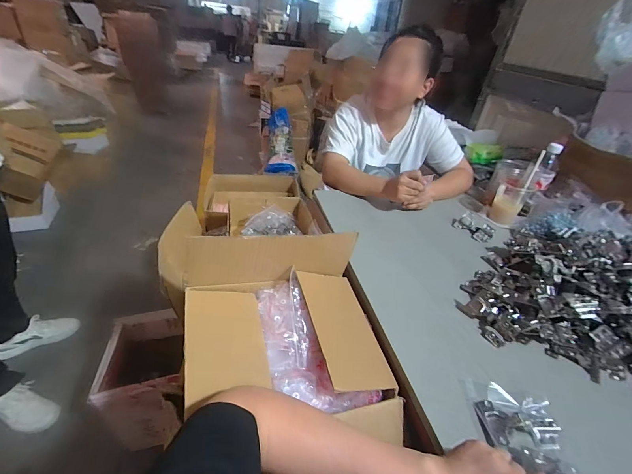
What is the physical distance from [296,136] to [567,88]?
179.6 cm

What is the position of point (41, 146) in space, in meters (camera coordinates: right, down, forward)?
(-1.664, -0.550, 1.848)

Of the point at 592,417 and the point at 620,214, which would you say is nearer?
the point at 592,417

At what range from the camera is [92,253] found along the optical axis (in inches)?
75.92

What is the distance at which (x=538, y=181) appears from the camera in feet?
2.825

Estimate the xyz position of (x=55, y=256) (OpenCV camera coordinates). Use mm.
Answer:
(-1627, 122, 1903)

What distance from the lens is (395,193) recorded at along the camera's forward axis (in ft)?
2.743

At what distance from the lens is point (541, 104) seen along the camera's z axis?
116.2cm

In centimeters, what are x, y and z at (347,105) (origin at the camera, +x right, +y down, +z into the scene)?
(10.8, -44.9, 103.9)

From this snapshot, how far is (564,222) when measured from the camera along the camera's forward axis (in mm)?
782

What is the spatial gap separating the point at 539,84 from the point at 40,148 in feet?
8.612

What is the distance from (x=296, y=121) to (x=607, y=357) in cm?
235.0

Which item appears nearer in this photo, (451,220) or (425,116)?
(451,220)

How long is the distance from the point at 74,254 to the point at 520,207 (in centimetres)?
234.8

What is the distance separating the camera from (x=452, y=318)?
0.580 meters

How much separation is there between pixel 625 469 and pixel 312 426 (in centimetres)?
71.9

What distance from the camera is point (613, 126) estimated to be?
31.28 inches

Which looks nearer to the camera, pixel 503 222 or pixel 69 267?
pixel 503 222

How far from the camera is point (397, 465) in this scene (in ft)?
0.987

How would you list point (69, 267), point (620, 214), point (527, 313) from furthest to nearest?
1. point (69, 267)
2. point (620, 214)
3. point (527, 313)

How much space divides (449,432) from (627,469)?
50.7cm

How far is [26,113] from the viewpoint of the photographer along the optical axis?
2011 millimetres

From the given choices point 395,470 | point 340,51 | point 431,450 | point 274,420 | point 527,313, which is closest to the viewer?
point 395,470
